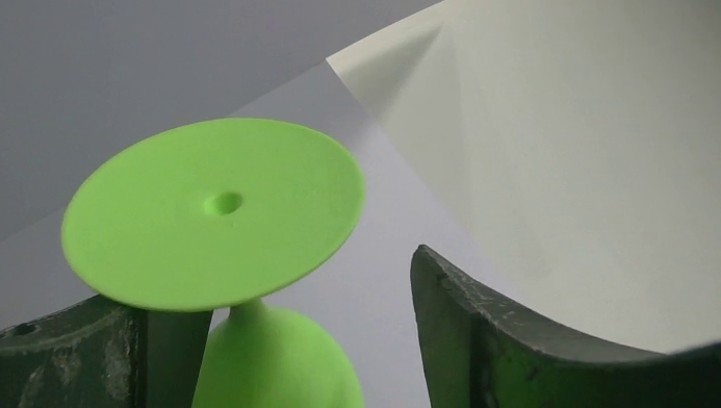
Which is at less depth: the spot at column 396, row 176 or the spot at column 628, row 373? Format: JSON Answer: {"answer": "spot at column 628, row 373"}
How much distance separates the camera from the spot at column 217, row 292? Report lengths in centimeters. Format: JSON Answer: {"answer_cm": 9.0}
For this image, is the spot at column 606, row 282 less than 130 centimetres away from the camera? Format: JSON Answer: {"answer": true}
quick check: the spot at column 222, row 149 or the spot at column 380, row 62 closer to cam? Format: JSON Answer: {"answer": "spot at column 222, row 149"}
